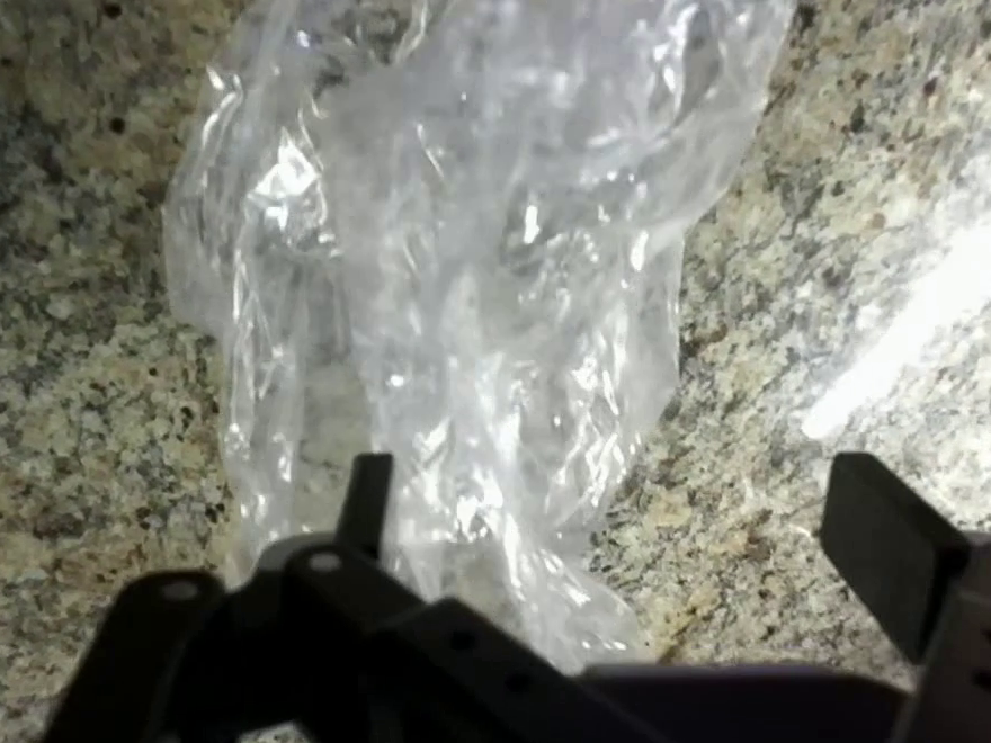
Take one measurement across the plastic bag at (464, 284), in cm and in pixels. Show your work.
Real size ≈ 19.2 cm
Opposite edges: (166, 215), (675, 333)
Size in the image = sqrt((675 - 166)^2 + (333 - 215)^2) = 522 px
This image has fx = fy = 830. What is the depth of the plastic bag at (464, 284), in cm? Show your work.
Depth = focal length * real size / size in the image = 830 * 19.2 / 522 = 30.5 cm
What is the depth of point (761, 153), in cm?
29.3
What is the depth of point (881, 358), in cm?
34.4
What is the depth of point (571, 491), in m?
0.350
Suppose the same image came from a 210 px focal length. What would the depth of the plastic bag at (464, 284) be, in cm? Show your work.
Depth = focal length * real size / size in the image = 210 * 19.2 / 522 = 7.7 cm
